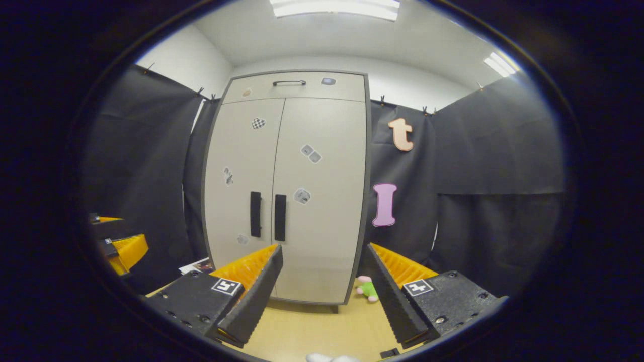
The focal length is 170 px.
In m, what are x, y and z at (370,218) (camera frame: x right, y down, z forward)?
(0.332, 0.269, 1.081)

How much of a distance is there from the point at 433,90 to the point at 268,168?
2153 millimetres

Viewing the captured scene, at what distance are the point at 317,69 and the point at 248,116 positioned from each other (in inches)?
14.45

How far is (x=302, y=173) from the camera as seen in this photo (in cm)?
48.8

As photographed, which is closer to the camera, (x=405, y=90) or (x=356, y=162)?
(x=356, y=162)

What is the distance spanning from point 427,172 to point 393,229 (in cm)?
60.4

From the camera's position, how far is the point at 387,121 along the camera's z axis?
1.173 metres

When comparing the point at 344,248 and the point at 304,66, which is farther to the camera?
the point at 304,66

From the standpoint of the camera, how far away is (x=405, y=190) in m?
1.097

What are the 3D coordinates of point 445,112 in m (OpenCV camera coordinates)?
(1.143, -0.764, 1.028)

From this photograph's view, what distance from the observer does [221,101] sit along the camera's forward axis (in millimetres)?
494

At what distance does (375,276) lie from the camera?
108 mm

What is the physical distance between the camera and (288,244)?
486 mm

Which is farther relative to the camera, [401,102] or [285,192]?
[401,102]

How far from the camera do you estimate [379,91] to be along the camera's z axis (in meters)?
1.224

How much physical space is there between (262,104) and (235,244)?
1.988 feet

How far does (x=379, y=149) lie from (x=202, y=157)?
141.1 cm

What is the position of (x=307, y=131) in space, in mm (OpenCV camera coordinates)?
(-52, -196, 496)

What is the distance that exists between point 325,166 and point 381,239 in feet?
2.866

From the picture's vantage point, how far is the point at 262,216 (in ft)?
1.621

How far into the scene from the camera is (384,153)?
3.741ft
